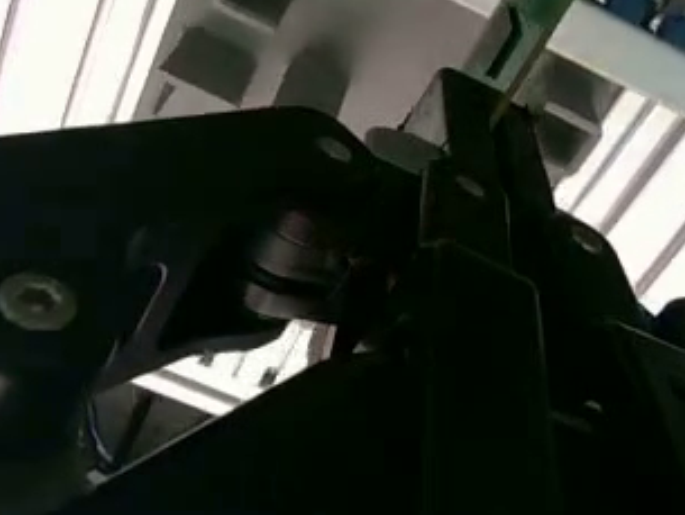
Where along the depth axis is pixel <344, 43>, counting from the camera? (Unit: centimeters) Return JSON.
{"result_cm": 42.0}
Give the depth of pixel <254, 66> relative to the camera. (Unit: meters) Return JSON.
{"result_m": 0.433}
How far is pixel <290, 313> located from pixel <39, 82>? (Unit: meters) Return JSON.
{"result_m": 0.391}
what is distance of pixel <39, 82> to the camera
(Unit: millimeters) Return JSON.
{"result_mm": 463}
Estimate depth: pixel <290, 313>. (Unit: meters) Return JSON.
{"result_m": 0.115}
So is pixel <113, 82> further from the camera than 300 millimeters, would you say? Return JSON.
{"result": true}
